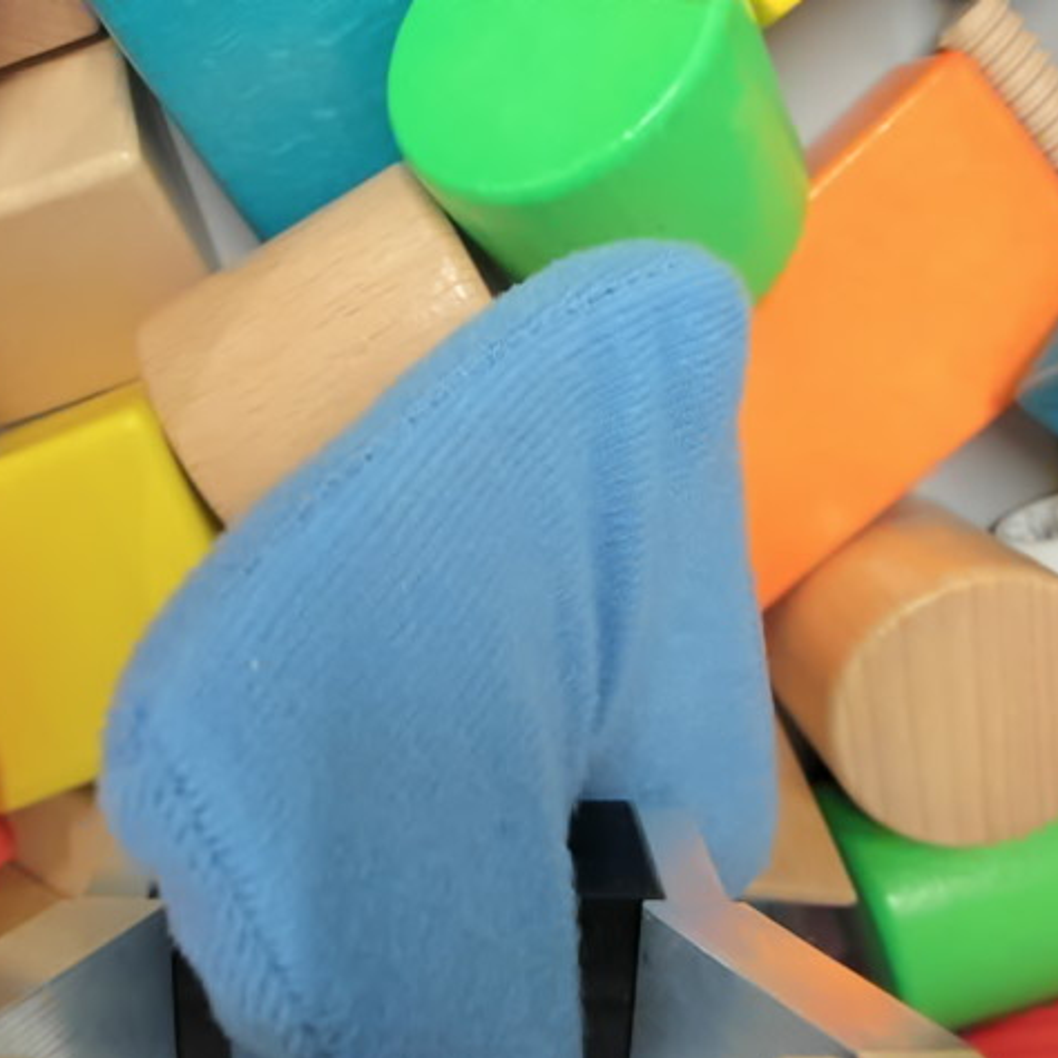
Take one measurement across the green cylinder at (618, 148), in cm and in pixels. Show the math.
True span ~ 5.0 cm
Edge pixels: (402, 148), (797, 148)
Span in pixels = 797 - 402 = 395 px
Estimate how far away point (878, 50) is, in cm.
17.1
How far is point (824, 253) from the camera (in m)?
0.16
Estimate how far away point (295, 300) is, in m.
0.14
